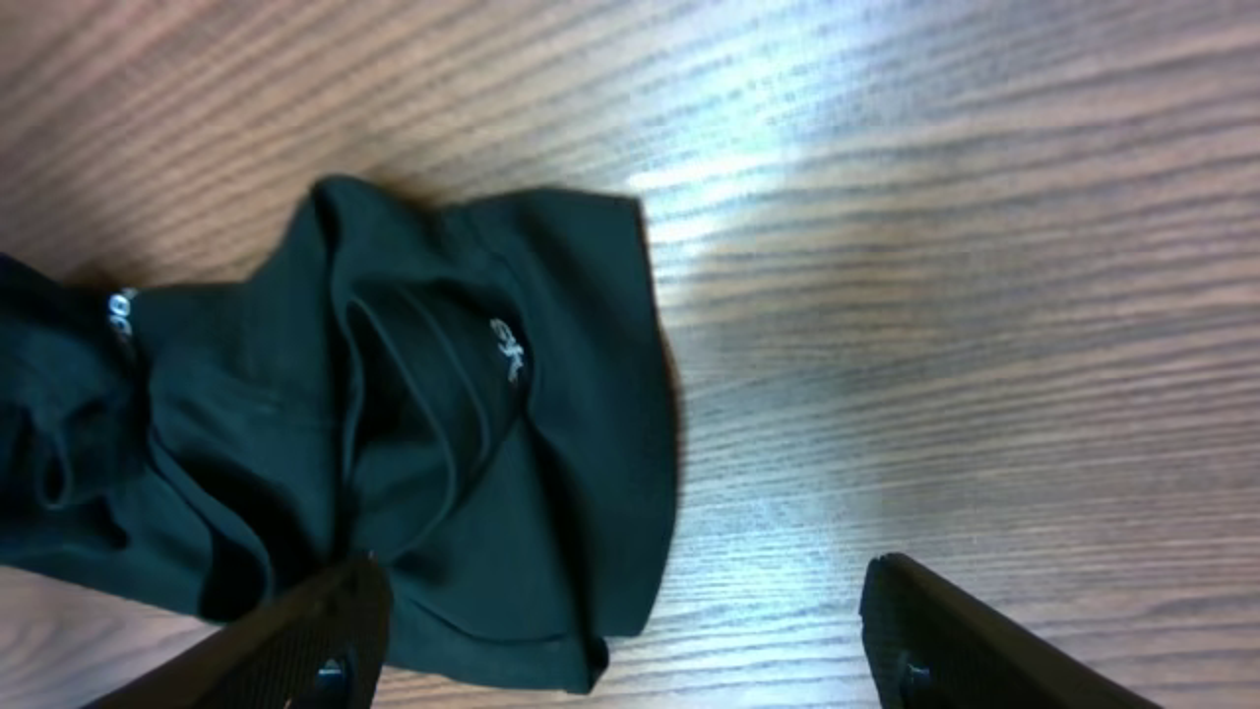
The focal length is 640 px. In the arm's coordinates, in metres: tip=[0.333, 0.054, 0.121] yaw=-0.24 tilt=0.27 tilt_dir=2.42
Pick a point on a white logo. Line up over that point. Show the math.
White logo: pixel (508, 345)
Going straight down, the gripper lands at: (718, 343)
Gap right in the image ≈ -0.065 m
Gap up in the image ≈ 0.002 m
Image right, in the arm's axes = (cos(yaw), sin(yaw)) = (cos(-0.24), sin(-0.24)) = (0.971, -0.238)
Image up, in the arm's axes = (-sin(yaw), cos(yaw)) = (0.238, 0.971)
Move = gap right × image right + gap up × image up = -0.065 × (0.971, -0.238) + 0.002 × (0.238, 0.971) = (-0.063, 0.017) m
New position = tip + move = (0.333, 0.054) + (-0.063, 0.017) = (0.270, 0.071) m
Length of the move = √((-0.063)² + 0.017²) = 0.065 m
Lined up before the move (within 0.02 m)? 0.065 ≥ 0.02, so no
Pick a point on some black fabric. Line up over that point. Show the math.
Black fabric: pixel (375, 420)
Going straight down, the gripper lands at: (718, 343)
Gap right in the image ≈ -0.117 m
Gap up in the image ≈ -0.030 m
Image right, in the arm's axes = (cos(yaw), sin(yaw)) = (cos(-0.24), sin(-0.24)) = (0.971, -0.238)
Image up, in the arm's axes = (-sin(yaw), cos(yaw)) = (0.238, 0.971)
Move = gap right × image right + gap up × image up = -0.117 × (0.971, -0.238) + (-0.030) × (0.238, 0.971) = (-0.121, -0.001) m
New position = tip + move = (0.333, 0.054) + (-0.121, -0.001) = (0.212, 0.053) m
Length of the move = √((-0.121)² + (-0.001)²) = 0.121 m
Lined up before the move (within 0.02 m)? 0.121 ≥ 0.02, so no
